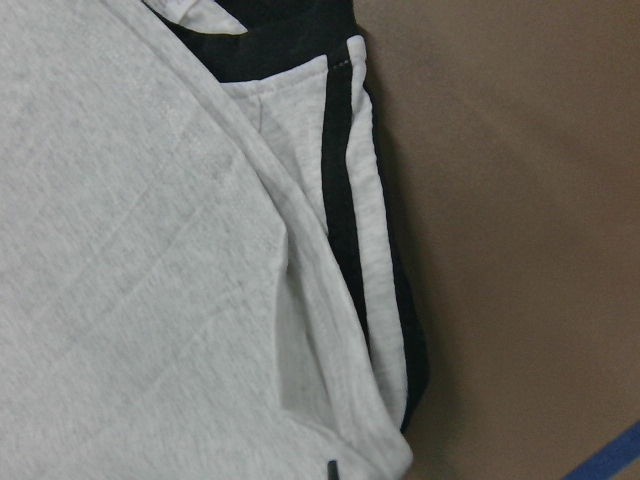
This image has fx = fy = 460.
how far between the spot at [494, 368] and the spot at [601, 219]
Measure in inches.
about 2.7 inches
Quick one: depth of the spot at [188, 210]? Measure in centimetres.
about 21.2 centimetres
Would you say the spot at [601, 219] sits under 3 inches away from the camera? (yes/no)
no
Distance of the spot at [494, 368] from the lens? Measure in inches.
about 7.1 inches
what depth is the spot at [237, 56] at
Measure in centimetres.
about 20.3 centimetres
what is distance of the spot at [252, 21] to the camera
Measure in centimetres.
about 20.0 centimetres
